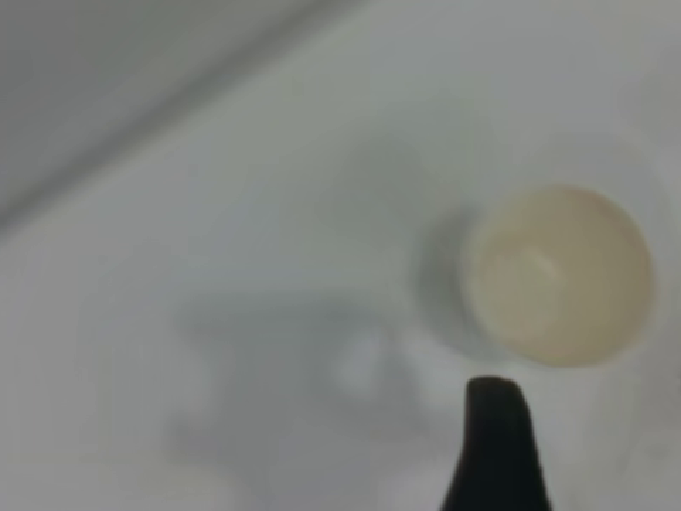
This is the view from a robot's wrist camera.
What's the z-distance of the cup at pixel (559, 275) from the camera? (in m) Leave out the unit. 0.53
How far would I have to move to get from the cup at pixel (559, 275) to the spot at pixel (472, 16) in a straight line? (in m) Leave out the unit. 0.17
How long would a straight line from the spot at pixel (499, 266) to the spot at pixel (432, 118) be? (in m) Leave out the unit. 0.10
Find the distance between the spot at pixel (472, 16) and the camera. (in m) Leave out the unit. 0.55
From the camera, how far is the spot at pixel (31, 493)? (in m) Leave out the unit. 0.52
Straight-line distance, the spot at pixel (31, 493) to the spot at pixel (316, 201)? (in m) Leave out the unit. 0.24
